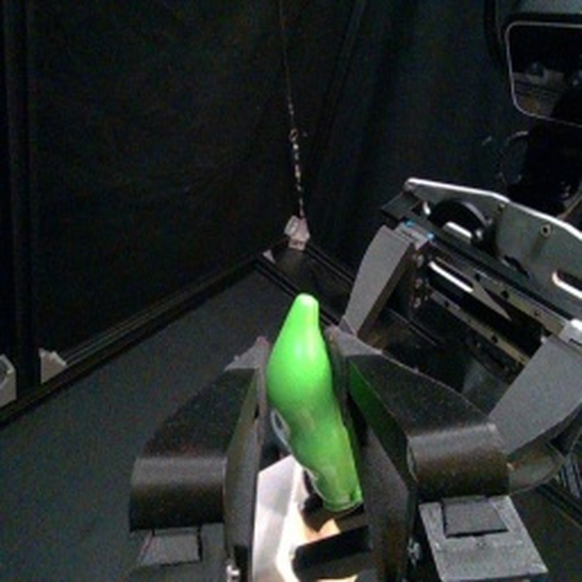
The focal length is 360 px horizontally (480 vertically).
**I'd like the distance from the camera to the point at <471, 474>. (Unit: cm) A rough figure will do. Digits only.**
7

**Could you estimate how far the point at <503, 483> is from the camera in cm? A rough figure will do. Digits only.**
7

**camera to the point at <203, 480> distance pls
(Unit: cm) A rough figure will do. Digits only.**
7

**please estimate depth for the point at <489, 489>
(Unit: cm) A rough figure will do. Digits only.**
7

